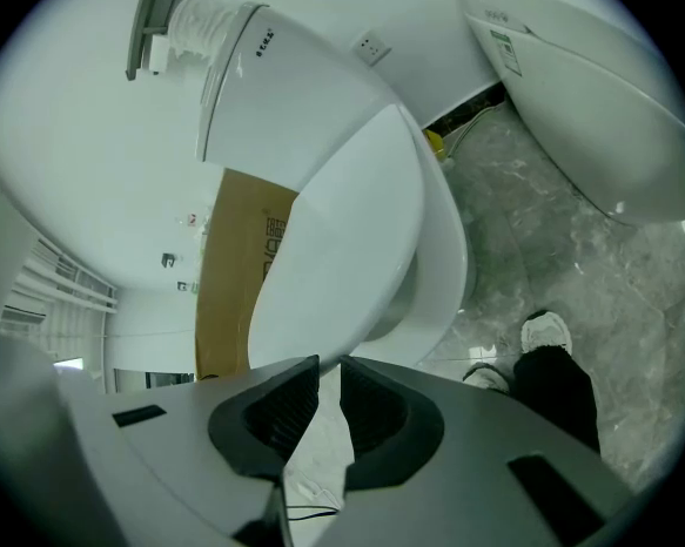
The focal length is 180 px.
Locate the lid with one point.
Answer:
(342, 234)

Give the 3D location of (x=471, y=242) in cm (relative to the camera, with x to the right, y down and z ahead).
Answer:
(40.9, -9.7, 49.2)

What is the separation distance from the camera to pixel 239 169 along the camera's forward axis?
367 mm

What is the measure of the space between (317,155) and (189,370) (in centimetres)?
397.5

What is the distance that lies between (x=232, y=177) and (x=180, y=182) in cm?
37.9

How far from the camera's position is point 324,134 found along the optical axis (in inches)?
12.23

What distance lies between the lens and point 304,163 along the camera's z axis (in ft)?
1.251

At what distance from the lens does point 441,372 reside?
0.510m

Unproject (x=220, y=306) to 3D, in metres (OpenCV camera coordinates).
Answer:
(-0.346, 0.097, 0.435)

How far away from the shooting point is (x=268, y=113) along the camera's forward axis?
24.8cm

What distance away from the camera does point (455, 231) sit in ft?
0.589

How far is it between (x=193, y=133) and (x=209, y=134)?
14.90 inches

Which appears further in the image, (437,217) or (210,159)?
(210,159)

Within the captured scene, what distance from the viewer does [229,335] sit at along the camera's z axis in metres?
0.432

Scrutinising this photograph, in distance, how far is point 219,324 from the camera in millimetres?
420

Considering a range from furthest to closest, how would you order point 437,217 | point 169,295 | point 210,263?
point 169,295 → point 210,263 → point 437,217

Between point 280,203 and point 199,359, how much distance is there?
60.2 cm

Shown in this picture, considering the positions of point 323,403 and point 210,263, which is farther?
point 323,403
